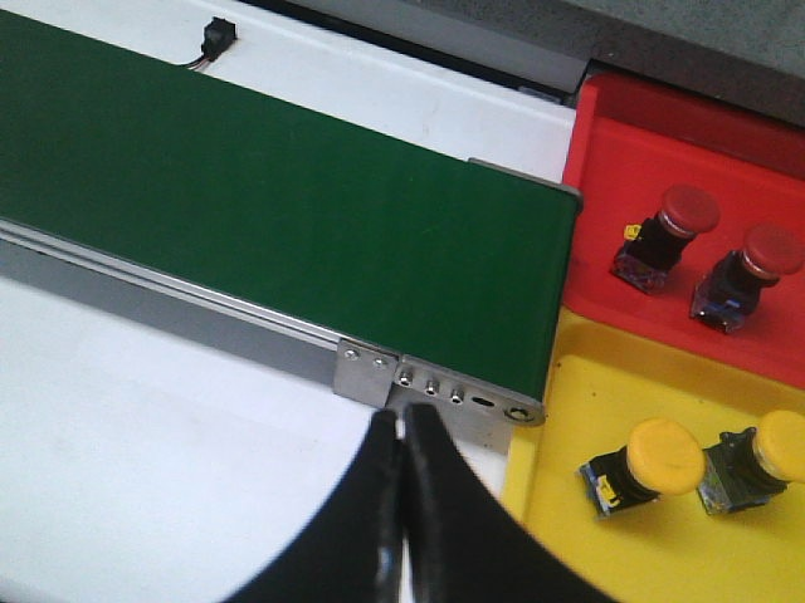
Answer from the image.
**wrist view, fingers at the yellow tray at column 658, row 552, up or down?
[a] up [b] down**
[b] down

**The yellow button at column 663, row 452, left or right of the fingertips, and how much?
[a] 12.2 centimeters to the left [b] 12.2 centimeters to the right**
[b] 12.2 centimeters to the right

**The yellow tray: left or right of the hand?
[a] left [b] right**
[b] right

